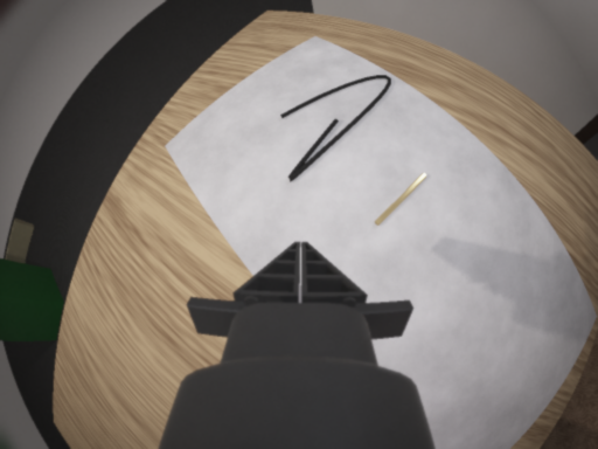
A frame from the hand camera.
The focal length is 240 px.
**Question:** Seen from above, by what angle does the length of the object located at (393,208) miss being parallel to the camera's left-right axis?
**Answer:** 40 deg

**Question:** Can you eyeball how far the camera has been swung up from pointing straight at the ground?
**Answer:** 17 deg

